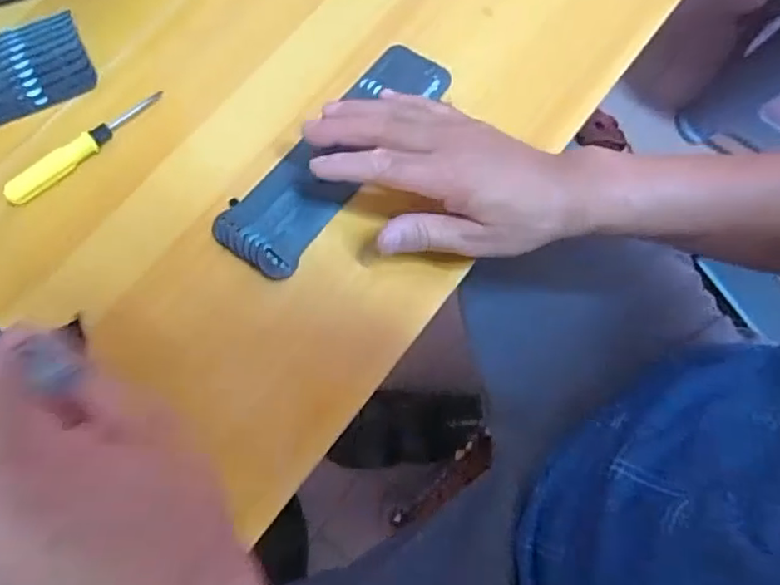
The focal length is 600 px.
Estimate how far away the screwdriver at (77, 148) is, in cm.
41.0
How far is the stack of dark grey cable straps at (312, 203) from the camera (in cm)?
42.4
